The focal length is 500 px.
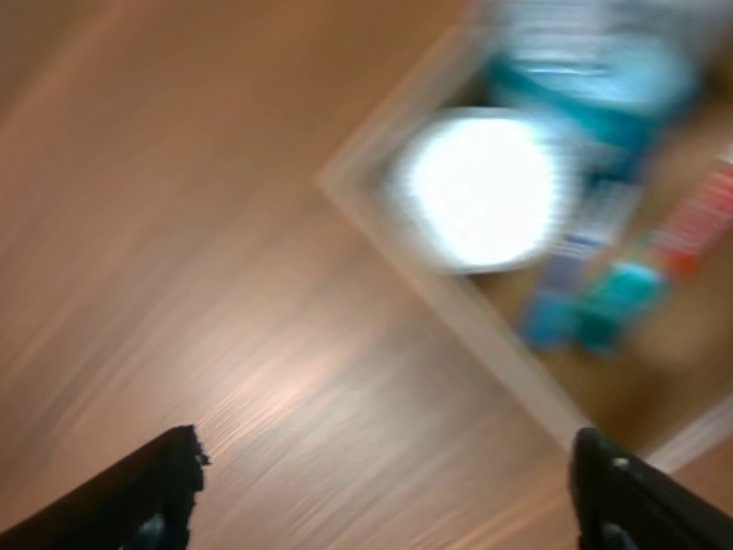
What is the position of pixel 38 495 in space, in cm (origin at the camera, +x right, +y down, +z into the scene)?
(-28.3, 19.1, 43.7)

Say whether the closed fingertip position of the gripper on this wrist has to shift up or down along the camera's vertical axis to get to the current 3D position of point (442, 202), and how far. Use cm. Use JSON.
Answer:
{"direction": "up", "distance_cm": 6.9}

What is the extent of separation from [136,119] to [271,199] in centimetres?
14.6

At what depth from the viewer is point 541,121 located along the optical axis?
0.209 m

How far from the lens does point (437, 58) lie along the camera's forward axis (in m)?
0.329

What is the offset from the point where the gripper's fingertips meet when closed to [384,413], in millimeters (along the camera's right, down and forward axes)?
(9, 59, 237)

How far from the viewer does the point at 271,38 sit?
0.373 meters

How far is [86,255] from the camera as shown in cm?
42.8

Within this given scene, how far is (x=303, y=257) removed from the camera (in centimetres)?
35.7

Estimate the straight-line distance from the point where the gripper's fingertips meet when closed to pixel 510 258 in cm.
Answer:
15.5

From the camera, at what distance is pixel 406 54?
0.336 metres

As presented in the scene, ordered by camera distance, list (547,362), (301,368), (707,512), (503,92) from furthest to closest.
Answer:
(301,368) → (547,362) → (503,92) → (707,512)

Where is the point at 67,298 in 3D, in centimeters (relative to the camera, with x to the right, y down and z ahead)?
(-25.5, 2.0, 43.4)

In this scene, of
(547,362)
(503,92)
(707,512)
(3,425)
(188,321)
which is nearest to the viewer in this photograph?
(707,512)

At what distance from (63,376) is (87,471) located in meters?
0.082

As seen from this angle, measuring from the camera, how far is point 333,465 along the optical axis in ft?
1.125

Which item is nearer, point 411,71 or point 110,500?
point 110,500

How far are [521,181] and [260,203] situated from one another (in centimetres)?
20.8

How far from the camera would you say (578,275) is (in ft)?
0.960

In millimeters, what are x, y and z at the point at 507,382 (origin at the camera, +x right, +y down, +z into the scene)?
(88, 67, 305)

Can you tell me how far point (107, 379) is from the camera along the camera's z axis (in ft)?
1.362

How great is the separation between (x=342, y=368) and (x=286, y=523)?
0.120 m

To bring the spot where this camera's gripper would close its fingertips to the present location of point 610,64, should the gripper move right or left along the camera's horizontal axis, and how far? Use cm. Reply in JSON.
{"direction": "right", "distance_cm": 8.2}

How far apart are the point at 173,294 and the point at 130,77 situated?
0.186 metres

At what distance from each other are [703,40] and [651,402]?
0.211 metres

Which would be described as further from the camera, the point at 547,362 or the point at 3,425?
the point at 3,425

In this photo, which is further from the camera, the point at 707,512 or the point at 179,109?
the point at 179,109
